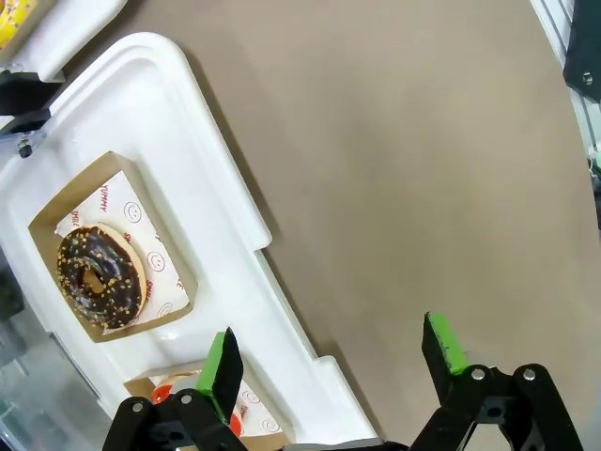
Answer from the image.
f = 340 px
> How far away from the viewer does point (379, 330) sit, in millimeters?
Roughly 254 millimeters.
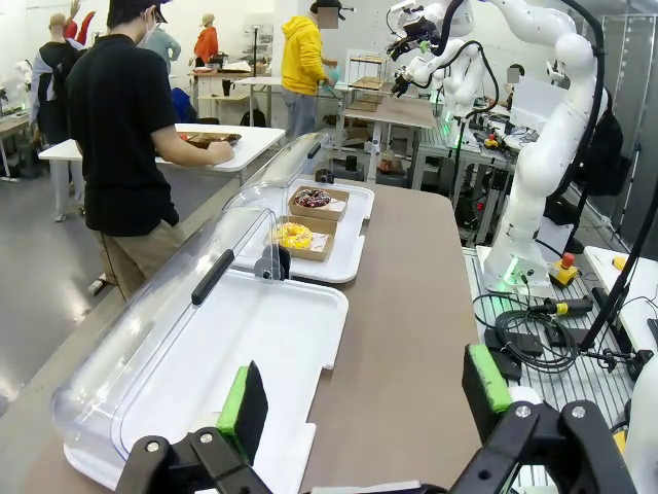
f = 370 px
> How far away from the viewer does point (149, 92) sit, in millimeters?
Roughly 849 millimeters.
